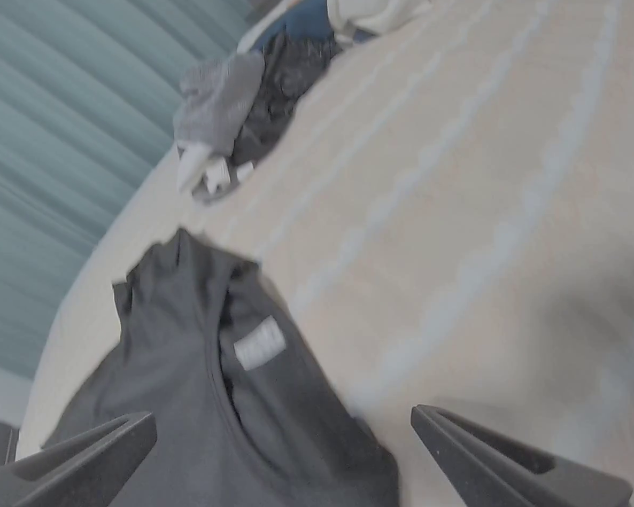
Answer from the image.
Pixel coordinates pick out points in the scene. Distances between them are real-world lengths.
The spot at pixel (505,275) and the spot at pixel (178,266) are 30.4 cm apart.
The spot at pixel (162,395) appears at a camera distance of 19.5 cm.
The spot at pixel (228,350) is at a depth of 18.1 cm.
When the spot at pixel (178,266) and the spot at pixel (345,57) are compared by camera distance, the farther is the spot at pixel (345,57).
